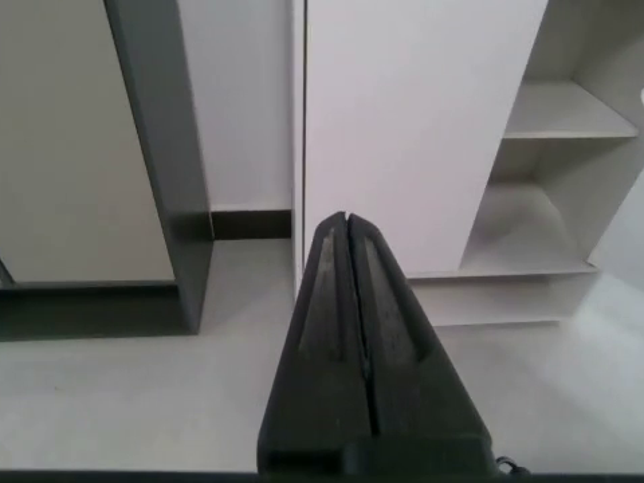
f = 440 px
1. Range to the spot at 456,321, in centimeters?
Depth: 71.5 cm.
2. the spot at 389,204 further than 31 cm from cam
yes
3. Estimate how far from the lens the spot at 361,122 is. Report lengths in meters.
0.490 m.
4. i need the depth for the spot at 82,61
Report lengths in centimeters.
Around 42.7 cm.
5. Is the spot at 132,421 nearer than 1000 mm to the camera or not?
yes
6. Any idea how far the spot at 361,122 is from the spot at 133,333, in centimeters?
roughly 47.9 cm
